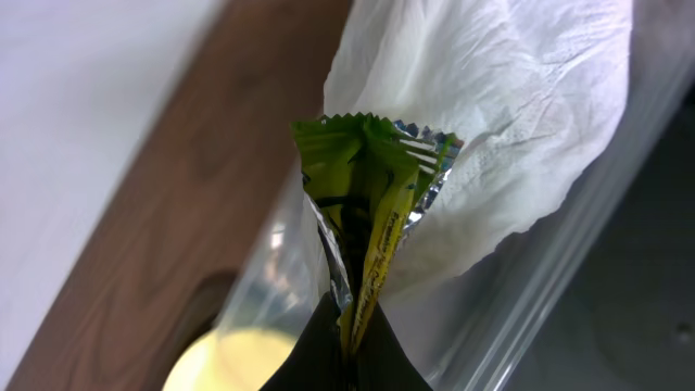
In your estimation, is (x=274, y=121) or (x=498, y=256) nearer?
(x=498, y=256)

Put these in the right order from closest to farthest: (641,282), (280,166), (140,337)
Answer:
(641,282), (280,166), (140,337)

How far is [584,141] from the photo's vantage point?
0.216 meters

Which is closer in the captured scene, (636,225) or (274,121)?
(636,225)

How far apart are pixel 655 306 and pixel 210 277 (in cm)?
32.7

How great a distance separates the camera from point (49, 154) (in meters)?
0.298

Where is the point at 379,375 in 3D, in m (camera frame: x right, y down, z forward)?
(0.006, 0.031, 0.060)

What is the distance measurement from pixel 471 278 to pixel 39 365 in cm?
46.1

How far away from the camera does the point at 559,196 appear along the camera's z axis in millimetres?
222

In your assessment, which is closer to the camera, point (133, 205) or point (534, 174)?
point (534, 174)

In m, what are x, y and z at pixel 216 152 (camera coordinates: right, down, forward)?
(-0.120, -0.039, 0.332)

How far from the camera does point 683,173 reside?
212mm

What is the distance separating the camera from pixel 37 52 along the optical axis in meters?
0.257

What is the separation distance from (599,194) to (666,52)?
0.319 ft

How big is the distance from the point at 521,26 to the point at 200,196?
29.6 centimetres

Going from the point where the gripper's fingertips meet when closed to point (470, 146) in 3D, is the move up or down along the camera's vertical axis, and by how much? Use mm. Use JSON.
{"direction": "up", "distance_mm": 66}

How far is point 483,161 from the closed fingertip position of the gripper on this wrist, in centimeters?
17.2

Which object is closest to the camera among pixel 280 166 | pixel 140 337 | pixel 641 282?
pixel 641 282

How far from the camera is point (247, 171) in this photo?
31.9 centimetres

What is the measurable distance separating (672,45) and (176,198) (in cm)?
40.1

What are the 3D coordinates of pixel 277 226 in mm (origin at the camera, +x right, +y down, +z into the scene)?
(-57, 28, 302)

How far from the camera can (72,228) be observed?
34.9 centimetres

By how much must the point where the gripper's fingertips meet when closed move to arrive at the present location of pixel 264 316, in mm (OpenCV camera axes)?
(-66, 67, 198)

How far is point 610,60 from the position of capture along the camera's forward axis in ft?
0.707

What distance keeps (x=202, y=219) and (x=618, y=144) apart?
331mm

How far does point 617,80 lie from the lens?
8.44 inches

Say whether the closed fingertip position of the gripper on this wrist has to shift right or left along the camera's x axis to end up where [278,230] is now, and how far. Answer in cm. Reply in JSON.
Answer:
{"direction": "left", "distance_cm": 5.6}
